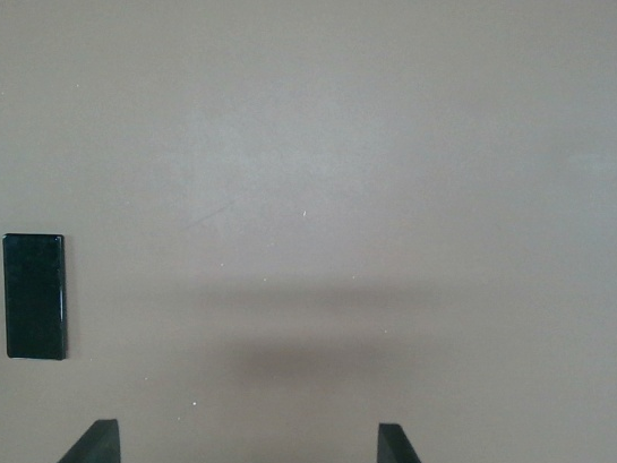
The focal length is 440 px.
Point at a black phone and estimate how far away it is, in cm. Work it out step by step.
Position in the image: (34, 263)
Endpoints: (33, 235), (36, 358)
Size in pixels = sqrt((36 - 33)**2 + (358 - 235)**2) = 123 px
True size ~ 15.4 cm
Distance = focal length * true size / size in pixels = 440 * 15.4 / 123 = 55.1 cm
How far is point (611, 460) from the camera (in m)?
0.563
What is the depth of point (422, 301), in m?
0.538
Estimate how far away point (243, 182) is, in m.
0.522
